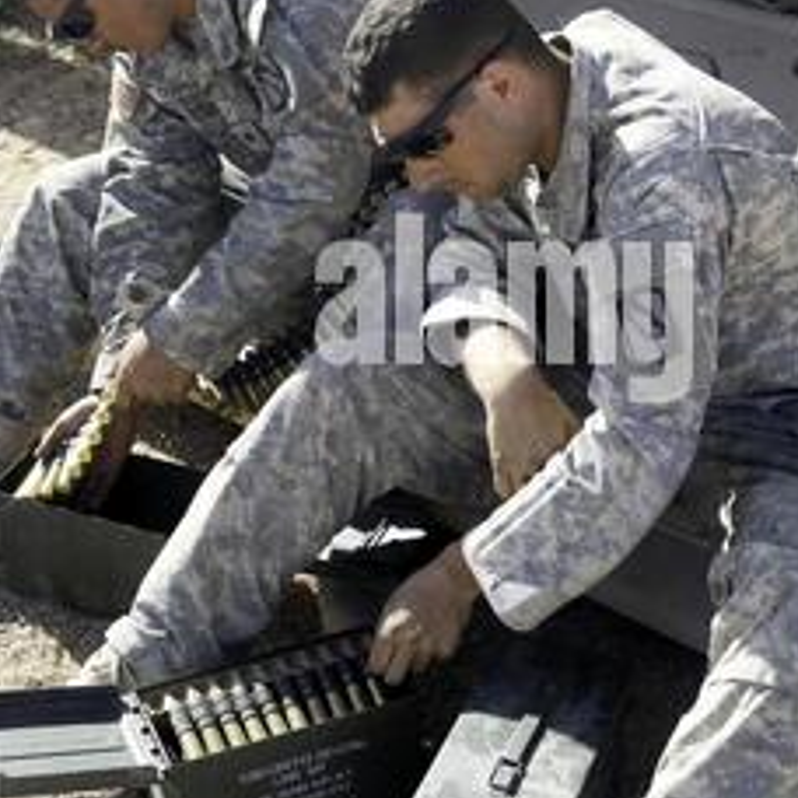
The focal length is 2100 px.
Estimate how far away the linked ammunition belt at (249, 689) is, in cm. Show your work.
Endpoints: (152, 729), (366, 668)
Real size ≈ 33.3 cm
Size in the image = √((366 - 152)² + (729 - 668)²) = 223 px
Depth = focal length · real size / size in the image = 2100 · 33.3 / 223 = 313.6 cm
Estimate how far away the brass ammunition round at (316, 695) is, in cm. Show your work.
Endpoints: (304, 672), (322, 725)
Real size ≈ 8.4 cm
Size in the image = √((322 - 304)² + (725 - 672)²) = 56 px
Depth = focal length · real size / size in the image = 2100 · 8.4 / 56 = 315.0 cm
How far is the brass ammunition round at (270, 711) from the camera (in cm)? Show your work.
Endpoints: (256, 680), (283, 735)
Real size ≈ 9.0 cm
Size in the image = √((283 - 256)² + (735 - 680)²) = 61 px
Depth = focal length · real size / size in the image = 2100 · 9.0 / 61 = 309.8 cm
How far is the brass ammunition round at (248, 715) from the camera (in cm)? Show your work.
Endpoints: (235, 681), (260, 741)
Real size ≈ 9.7 cm
Size in the image = √((260 - 235)² + (741 - 681)²) = 65 px
Depth = focal length · real size / size in the image = 2100 · 9.7 / 65 = 313.4 cm
